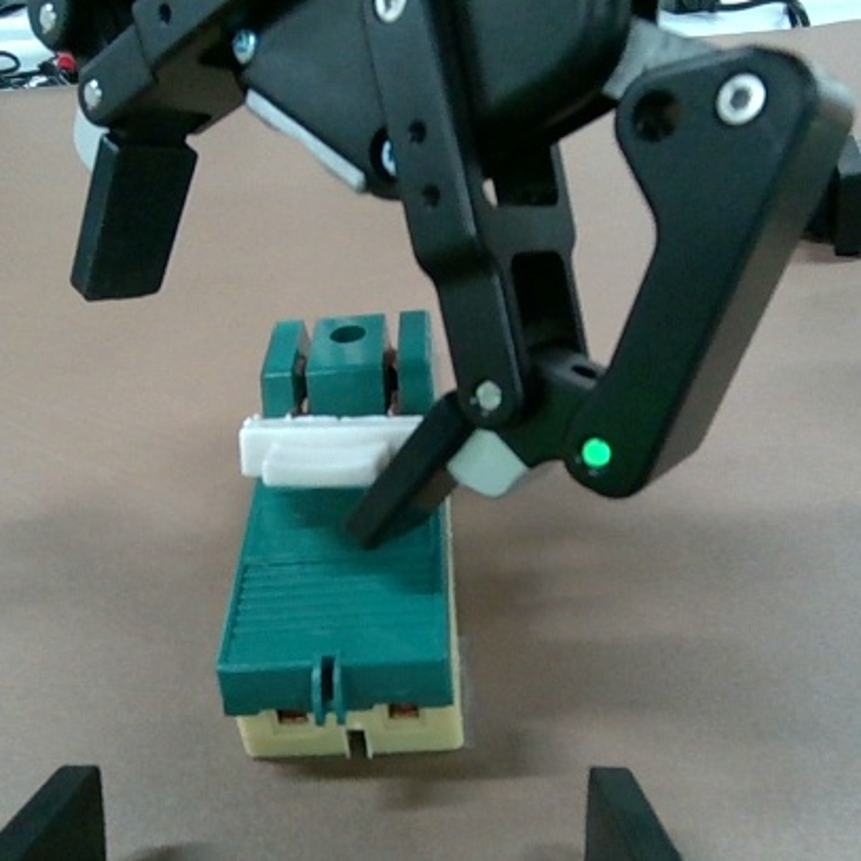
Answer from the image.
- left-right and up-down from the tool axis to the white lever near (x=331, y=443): left 3 mm; up 75 mm
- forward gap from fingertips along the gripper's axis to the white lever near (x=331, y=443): 7 mm
